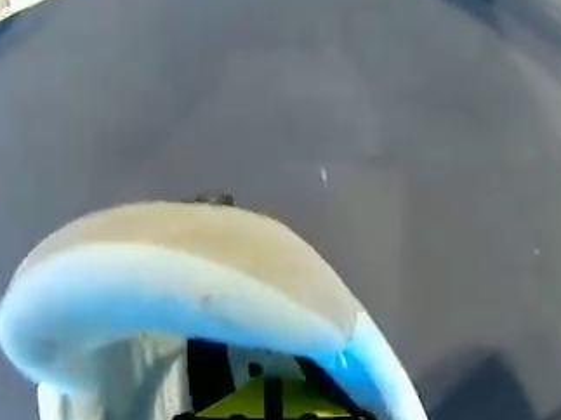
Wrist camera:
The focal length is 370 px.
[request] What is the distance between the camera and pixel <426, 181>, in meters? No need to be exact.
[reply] 0.17 meters
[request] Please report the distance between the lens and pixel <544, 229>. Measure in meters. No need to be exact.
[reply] 0.16 meters
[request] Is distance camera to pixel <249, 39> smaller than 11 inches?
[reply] yep
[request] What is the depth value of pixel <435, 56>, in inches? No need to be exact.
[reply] 8 inches
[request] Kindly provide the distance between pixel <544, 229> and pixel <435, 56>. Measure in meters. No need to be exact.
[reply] 0.12 meters
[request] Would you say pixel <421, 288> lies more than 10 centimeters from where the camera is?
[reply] yep
